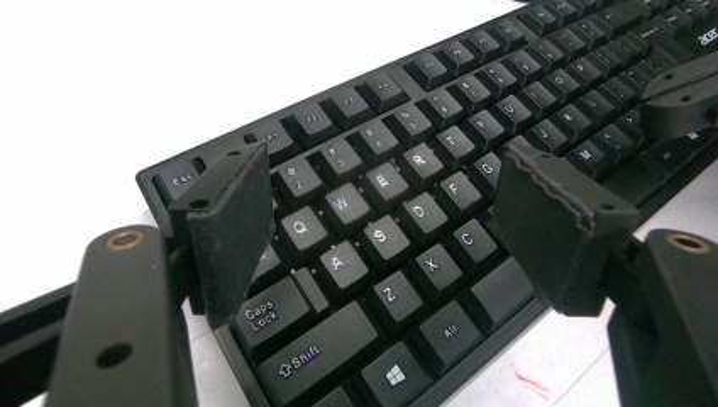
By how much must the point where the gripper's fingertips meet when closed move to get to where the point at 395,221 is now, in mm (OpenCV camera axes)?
(9, 11, 34)

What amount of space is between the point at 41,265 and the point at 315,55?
0.514 ft

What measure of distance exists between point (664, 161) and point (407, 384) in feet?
0.52

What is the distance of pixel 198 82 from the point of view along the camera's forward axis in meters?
0.18

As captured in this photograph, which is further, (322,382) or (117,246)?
(322,382)

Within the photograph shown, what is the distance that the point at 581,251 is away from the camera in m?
0.07

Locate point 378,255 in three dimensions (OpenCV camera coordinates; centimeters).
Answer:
(0.7, 1.8, 13.2)

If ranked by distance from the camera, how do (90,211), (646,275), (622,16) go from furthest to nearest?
(622,16), (90,211), (646,275)

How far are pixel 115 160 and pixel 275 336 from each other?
10.9 cm

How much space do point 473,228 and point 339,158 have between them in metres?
0.06

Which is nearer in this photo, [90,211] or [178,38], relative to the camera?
[90,211]

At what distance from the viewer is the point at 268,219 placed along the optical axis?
103 mm

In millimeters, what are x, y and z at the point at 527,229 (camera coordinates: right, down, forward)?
(42, 6, 91)

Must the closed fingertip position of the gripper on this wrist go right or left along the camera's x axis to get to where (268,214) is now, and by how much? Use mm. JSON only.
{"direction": "left", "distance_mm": 30}

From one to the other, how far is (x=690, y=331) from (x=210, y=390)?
129 millimetres

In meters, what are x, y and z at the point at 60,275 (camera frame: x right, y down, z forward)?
(-0.110, 0.026, 0.134)

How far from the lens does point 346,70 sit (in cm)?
20.1

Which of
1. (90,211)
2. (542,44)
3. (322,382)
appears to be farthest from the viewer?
(542,44)

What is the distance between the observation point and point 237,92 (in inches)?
7.25

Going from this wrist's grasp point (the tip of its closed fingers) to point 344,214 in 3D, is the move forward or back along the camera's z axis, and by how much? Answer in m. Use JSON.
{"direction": "forward", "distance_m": 0.029}

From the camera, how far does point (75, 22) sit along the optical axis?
0.19 metres

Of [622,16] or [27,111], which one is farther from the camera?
[622,16]

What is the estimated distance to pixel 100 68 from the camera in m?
0.18

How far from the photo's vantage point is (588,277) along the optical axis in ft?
0.25

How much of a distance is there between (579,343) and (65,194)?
216 millimetres

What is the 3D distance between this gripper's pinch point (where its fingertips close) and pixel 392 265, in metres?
0.04

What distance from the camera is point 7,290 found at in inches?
5.11
